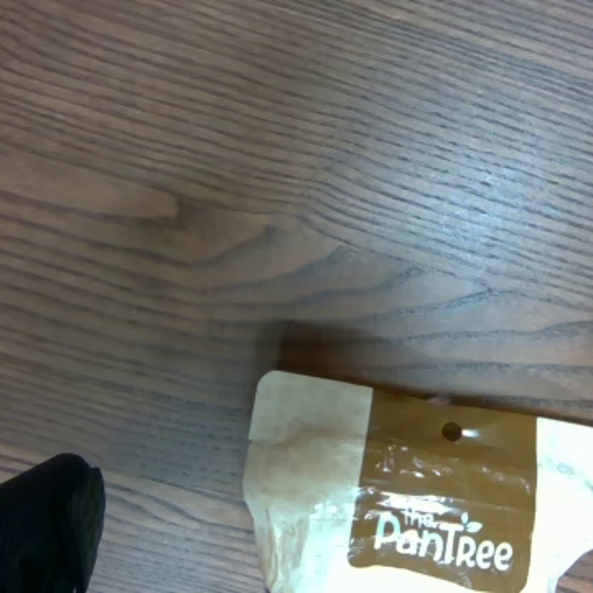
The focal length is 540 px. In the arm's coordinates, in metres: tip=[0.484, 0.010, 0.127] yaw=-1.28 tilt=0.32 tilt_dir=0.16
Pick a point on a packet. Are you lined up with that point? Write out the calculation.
Packet: at (415, 494)
Spot straight below the gripper: (333, 334)
Gap right in the picture ≈ 0.029 m
Gap up in the picture ≈ -0.052 m
Picture right, in the arm's axes = (cos(yaw), sin(yaw)) = (cos(-1.28), sin(-1.28)) = (0.287, -0.958)
Picture up, in the arm's axes = (-sin(yaw), cos(yaw)) = (0.958, 0.287)
Move = gap right × picture right + gap up × picture up = 0.029 × (0.287, -0.958) + (-0.052) × (0.958, 0.287) = (-0.041, -0.043) m
New position = tip + move = (0.484, 0.010) + (-0.041, -0.043) = (0.443, -0.033) m
Distance to move = √((-0.041)² + (-0.043)²) = 0.059 m
Lined up (within 0.02 m)? 0.059 ≥ 0.02, so no
